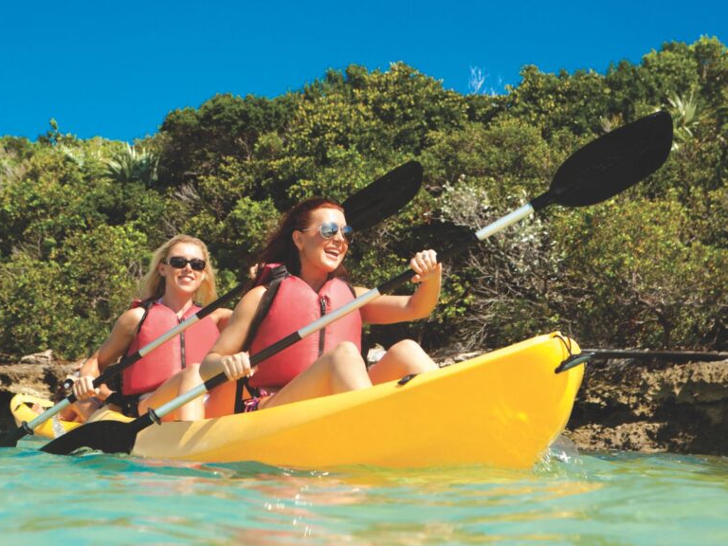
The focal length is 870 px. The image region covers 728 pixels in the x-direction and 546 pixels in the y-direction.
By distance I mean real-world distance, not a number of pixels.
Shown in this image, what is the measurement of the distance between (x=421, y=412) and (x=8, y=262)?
16208 millimetres

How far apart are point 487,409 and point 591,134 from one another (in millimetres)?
12520

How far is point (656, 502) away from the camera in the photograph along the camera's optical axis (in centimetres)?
262

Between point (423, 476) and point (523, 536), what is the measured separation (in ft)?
3.59

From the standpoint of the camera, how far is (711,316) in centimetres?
856

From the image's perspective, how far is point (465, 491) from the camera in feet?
9.21

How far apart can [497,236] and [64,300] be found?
664cm

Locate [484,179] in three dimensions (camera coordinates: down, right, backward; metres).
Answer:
(-1.34, 1.73, -12.36)

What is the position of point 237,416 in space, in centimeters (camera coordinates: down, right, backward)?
(61, -54, -371)

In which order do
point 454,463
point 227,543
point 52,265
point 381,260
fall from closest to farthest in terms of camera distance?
point 227,543 → point 454,463 → point 381,260 → point 52,265

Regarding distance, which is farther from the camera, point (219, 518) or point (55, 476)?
point (55, 476)

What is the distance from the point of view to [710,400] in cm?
648

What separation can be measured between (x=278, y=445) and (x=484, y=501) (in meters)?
1.11

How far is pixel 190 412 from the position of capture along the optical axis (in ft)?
14.2

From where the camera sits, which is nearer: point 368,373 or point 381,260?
point 368,373

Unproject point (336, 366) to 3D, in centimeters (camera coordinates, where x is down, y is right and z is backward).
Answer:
(37, -11, -346)

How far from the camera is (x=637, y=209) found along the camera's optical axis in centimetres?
903

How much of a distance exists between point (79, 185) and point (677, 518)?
17820 millimetres

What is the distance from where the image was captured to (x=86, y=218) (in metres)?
17.2

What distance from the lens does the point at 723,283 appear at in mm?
8363

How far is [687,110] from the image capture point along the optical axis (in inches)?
591

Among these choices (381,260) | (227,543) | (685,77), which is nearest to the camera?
(227,543)

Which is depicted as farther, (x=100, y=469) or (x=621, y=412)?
(x=621, y=412)
